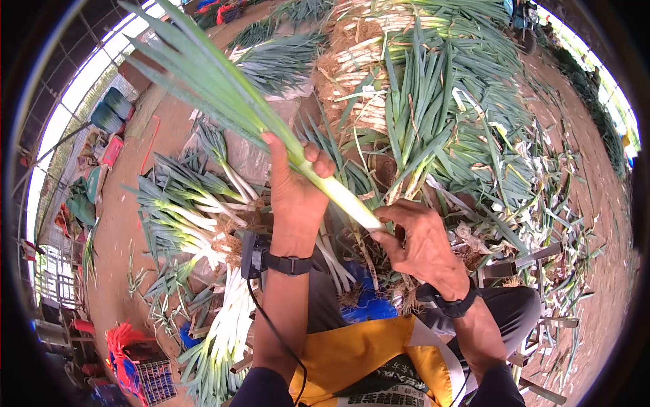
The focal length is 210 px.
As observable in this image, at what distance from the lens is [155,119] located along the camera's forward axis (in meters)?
1.456

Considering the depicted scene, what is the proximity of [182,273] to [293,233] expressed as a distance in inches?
36.98

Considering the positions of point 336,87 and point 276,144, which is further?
point 336,87

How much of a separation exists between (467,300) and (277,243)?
27.9 cm

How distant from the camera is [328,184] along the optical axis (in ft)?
0.897

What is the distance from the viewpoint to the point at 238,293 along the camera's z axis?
2.028ft

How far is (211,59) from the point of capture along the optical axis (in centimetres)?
18.5

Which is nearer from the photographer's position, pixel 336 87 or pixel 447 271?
pixel 447 271

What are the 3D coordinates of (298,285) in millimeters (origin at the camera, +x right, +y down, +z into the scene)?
(-41, 111, 272)

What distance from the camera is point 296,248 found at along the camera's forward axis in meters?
0.266

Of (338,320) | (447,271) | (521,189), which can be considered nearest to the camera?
(447,271)

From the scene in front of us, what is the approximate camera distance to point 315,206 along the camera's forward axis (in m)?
0.272

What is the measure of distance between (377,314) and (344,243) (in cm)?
30.8

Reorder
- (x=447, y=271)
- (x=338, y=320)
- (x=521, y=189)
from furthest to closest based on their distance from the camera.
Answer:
(x=521, y=189) > (x=338, y=320) > (x=447, y=271)

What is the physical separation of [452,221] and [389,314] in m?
0.463

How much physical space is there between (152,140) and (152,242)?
3.827 ft

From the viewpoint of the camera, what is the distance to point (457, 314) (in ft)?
0.743

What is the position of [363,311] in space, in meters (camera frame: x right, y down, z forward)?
(0.128, 0.386, 0.682)

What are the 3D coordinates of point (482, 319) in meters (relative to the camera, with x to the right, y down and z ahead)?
(0.229, 0.170, 0.210)

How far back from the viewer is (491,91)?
60.0 centimetres

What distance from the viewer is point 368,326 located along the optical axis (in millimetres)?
393

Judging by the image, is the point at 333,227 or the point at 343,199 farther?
the point at 333,227

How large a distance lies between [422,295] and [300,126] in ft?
3.222
